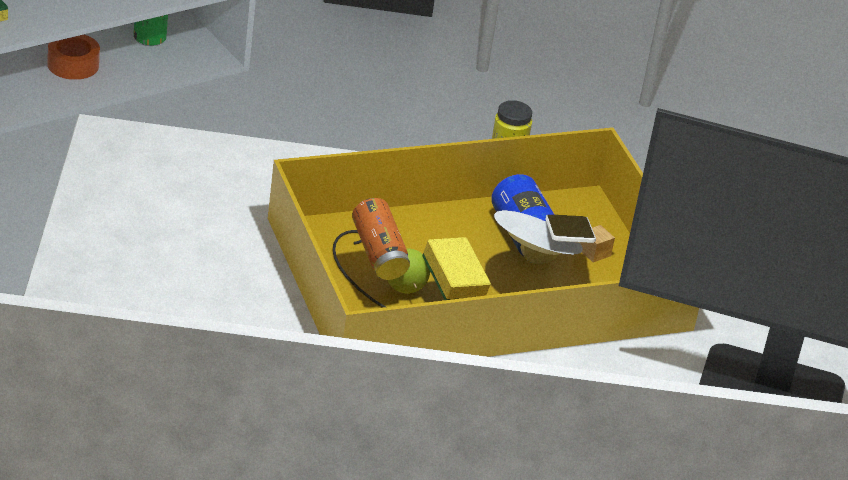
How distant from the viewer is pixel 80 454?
321.0cm

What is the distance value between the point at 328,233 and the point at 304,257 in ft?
0.569

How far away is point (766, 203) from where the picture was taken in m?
3.586

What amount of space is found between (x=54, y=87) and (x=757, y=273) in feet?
6.868

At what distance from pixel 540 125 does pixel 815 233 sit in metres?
1.846

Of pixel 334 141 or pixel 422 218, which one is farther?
pixel 334 141

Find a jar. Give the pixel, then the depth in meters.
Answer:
(381, 238), 3.793 meters

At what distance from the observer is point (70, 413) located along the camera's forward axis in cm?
316.7

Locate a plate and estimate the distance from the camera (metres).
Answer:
[534, 233], 3.900 metres

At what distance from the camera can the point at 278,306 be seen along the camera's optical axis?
12.514 feet

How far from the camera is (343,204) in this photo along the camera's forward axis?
13.178ft

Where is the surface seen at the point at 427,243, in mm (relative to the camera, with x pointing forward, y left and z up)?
(3829, -6, -6)

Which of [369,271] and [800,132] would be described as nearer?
[369,271]

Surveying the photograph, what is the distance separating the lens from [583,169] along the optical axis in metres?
4.142

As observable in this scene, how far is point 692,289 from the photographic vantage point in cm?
371.2

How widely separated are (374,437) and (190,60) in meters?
2.378

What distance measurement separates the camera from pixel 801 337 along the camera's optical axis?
3718 mm

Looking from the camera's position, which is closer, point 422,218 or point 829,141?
point 422,218

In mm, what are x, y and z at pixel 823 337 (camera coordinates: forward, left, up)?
(3695, -609, -149)
